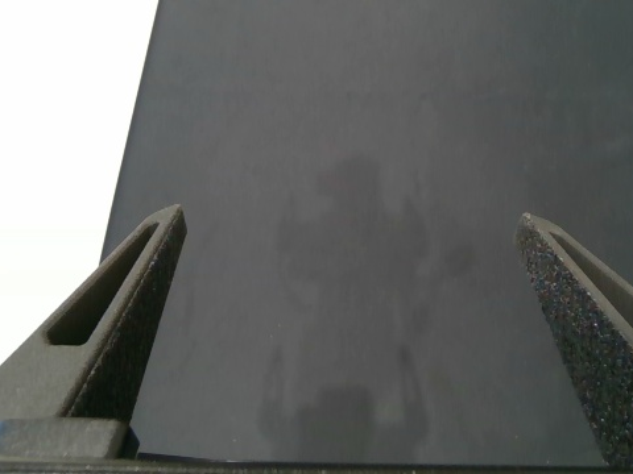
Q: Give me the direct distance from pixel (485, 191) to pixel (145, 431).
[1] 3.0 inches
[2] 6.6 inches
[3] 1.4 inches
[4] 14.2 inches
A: 4
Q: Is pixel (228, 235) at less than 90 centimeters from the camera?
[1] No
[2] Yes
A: 2
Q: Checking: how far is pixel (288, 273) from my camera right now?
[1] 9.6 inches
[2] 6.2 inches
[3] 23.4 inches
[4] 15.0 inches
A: 4
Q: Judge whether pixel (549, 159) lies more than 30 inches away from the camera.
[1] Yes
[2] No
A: 2
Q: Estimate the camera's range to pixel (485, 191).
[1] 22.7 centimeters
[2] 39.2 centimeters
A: 2
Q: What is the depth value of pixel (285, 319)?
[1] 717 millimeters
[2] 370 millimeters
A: 2
